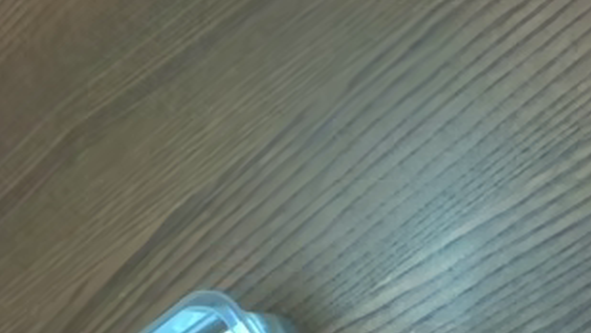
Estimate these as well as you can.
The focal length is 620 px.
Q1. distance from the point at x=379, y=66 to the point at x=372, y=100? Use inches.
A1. 0.9 inches

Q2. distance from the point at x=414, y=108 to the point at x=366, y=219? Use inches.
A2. 2.9 inches

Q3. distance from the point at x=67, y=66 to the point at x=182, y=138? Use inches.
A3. 4.6 inches

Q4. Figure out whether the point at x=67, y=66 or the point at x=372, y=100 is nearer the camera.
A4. the point at x=372, y=100

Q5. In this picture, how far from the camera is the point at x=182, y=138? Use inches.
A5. 17.0 inches

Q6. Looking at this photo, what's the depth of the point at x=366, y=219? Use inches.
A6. 14.8 inches

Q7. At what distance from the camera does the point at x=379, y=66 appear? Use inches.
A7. 15.4 inches

